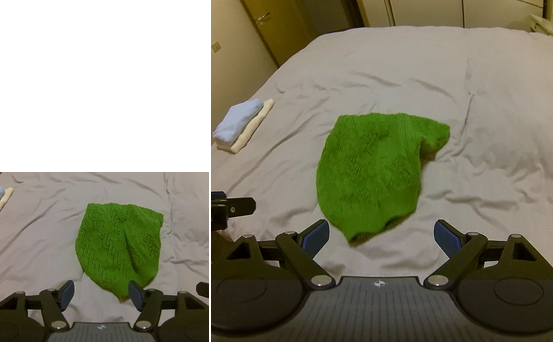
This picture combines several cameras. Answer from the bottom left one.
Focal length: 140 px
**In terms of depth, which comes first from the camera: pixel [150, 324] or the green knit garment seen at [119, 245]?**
Pixel [150, 324]

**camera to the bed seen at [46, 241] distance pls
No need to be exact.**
About 52 cm

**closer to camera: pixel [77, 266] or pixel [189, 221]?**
Pixel [77, 266]

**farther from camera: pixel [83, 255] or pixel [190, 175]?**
Pixel [190, 175]

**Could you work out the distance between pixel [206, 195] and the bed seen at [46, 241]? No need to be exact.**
About 80 cm

